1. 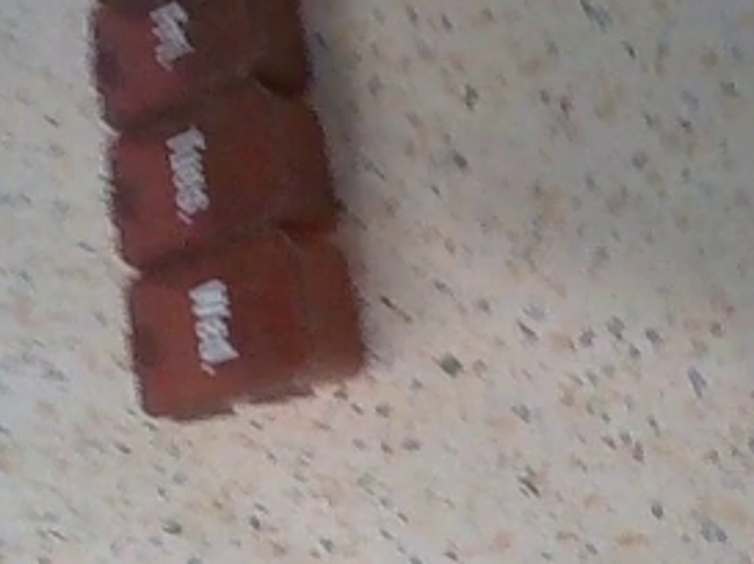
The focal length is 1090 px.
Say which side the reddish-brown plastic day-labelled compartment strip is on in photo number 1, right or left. Left.
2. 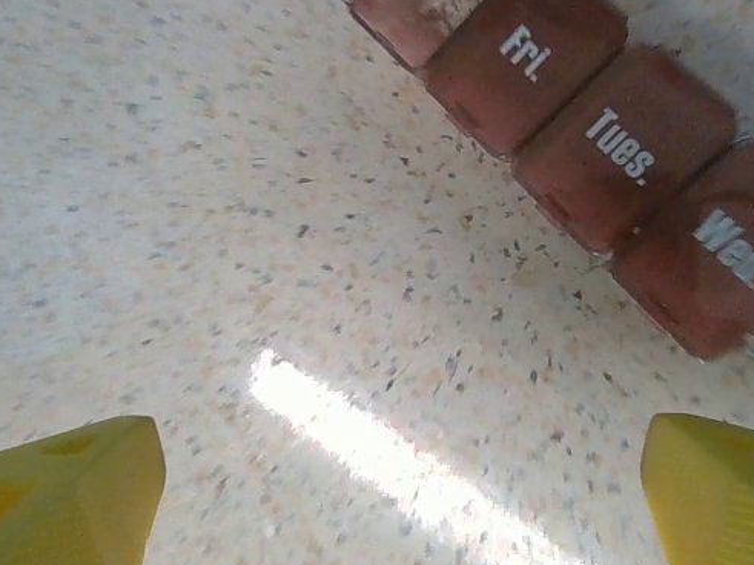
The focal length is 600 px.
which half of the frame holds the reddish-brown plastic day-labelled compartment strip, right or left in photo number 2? Right.
